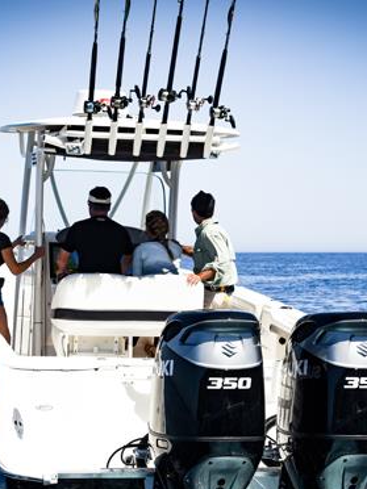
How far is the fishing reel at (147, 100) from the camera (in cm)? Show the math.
Edges: (129, 91), (161, 105)
Real size ≈ 23.5 cm
Size in the image = √((161 − 129)² + (105 − 91)²) = 35 px
Focal length ≈ 1120 px
Distance = focal length × real size / size in the image = 1120 × 23.5 / 35 = 752.0 cm
